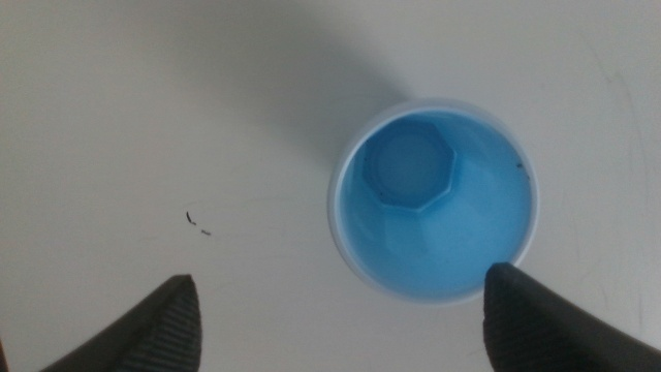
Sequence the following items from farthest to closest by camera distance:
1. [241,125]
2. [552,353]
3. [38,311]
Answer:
[38,311]
[241,125]
[552,353]

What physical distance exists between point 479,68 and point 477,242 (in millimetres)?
87

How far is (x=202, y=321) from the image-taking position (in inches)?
10.22

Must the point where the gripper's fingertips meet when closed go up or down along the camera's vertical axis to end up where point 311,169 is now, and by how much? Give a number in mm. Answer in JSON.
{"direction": "up", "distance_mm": 39}

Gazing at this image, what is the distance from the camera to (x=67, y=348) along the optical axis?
26.6 cm

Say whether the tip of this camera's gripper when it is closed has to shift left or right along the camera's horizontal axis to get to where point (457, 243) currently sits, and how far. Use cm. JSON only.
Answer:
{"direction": "right", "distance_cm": 5.0}

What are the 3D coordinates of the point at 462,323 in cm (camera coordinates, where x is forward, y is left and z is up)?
(25.2, -7.1, -7.4)

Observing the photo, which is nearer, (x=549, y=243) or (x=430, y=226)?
(x=430, y=226)

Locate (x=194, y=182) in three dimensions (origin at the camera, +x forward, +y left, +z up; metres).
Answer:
(0.244, 0.070, 0.002)

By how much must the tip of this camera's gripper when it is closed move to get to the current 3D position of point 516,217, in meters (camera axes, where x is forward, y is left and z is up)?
(0.066, -0.070, 0.019)

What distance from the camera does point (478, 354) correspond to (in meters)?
0.255

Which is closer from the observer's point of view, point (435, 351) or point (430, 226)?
point (430, 226)

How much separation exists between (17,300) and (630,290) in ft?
1.087

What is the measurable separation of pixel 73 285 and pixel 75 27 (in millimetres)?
137

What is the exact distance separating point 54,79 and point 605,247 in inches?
11.51

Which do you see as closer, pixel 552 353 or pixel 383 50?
pixel 552 353

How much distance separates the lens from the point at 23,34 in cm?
23.4

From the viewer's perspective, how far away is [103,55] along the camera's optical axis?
0.234 meters

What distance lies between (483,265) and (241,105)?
137 mm

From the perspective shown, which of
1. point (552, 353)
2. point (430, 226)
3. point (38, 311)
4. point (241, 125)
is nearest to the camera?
point (552, 353)

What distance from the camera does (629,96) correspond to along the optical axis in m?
0.225

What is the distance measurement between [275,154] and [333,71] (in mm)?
50

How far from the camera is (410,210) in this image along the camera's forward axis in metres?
0.231

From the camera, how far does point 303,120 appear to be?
23.5cm

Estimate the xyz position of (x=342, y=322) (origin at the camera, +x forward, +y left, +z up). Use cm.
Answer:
(25.6, -0.7, -7.5)

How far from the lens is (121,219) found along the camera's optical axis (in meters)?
0.250

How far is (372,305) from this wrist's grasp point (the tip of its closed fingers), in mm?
139
